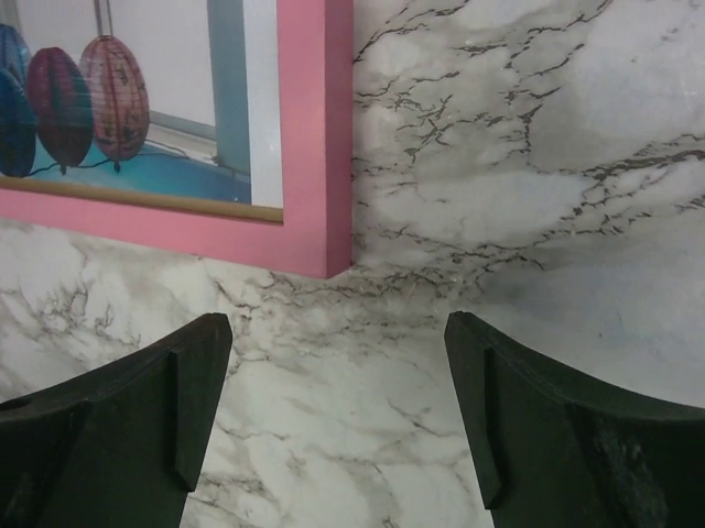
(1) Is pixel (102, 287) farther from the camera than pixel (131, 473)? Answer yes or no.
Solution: yes
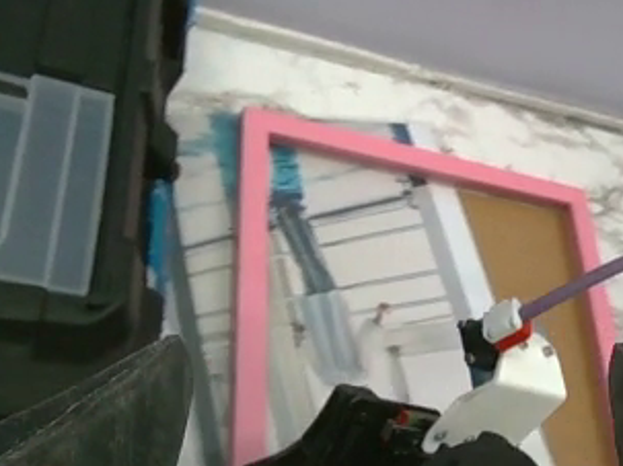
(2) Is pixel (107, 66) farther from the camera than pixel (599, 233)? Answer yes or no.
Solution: no
